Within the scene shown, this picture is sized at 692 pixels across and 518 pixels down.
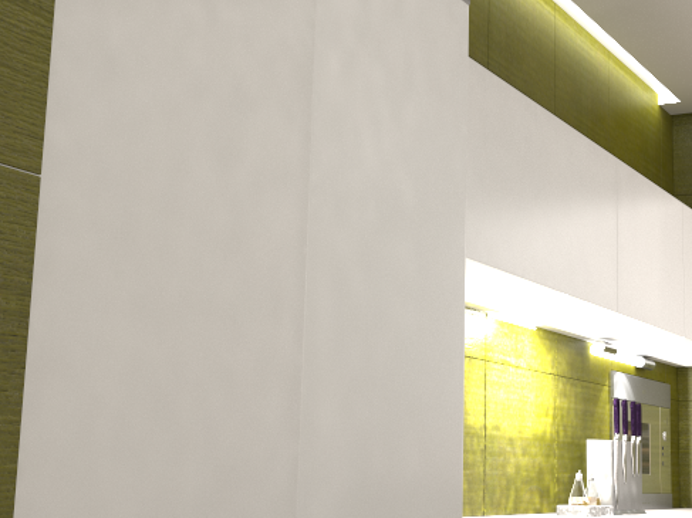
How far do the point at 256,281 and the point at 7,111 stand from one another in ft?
1.58

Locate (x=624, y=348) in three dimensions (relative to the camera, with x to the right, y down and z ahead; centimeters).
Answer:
(96, 31, 434)

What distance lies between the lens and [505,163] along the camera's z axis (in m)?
2.78

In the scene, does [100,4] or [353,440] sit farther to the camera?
[353,440]

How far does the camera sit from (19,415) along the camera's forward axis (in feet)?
4.26

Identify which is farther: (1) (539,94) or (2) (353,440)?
(1) (539,94)

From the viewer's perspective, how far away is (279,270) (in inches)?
68.2

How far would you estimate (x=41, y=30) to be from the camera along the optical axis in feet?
4.44

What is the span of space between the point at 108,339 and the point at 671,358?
3552 millimetres

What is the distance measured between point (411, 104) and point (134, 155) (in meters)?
0.74

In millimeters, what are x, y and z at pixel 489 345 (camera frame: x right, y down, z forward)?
(394, 237, 3466)

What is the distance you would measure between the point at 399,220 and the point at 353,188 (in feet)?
0.51

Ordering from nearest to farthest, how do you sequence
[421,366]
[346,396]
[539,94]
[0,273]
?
[0,273] < [346,396] < [421,366] < [539,94]

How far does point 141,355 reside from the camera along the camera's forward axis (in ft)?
4.83

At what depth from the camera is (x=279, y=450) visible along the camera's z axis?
5.61ft

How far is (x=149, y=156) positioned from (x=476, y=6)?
2191 millimetres

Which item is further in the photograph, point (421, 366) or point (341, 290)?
point (421, 366)

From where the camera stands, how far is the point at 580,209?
10.5 feet

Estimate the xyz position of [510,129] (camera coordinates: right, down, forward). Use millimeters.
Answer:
(371, -291, 2824)

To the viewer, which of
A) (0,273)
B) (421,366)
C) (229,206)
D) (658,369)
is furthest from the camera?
(658,369)

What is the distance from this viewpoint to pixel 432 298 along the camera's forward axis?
2140mm

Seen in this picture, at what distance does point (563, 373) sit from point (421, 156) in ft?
6.41

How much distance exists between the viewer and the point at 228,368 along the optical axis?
162 centimetres
